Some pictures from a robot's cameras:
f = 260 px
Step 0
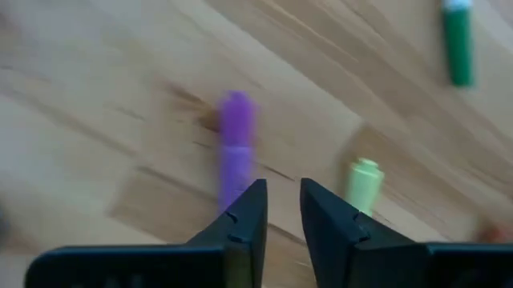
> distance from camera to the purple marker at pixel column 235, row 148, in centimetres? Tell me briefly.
Maybe 14.3 cm.
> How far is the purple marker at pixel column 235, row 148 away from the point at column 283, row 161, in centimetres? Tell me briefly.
Approximately 3.6 cm.
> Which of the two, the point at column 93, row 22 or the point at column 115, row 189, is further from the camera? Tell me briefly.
Looks like the point at column 115, row 189.
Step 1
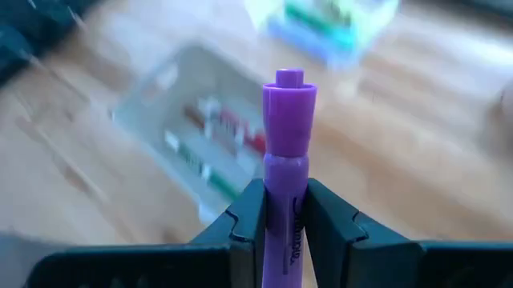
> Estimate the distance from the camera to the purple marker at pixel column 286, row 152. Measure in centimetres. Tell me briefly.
8.8 cm.
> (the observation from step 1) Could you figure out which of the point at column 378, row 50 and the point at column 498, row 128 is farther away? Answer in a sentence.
The point at column 378, row 50 is the farther one.
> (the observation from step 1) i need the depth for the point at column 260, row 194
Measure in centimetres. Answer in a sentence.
The camera is 8.7 cm from the point at column 260, row 194.
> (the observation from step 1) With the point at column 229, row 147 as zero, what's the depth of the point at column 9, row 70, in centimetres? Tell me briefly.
12.1 cm farther.
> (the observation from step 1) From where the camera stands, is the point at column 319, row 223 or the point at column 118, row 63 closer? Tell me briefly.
the point at column 319, row 223
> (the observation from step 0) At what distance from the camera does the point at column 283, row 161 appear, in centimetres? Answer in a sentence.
It's about 16.3 cm away.
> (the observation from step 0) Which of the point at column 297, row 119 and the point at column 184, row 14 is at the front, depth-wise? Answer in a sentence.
The nearer one is the point at column 184, row 14.
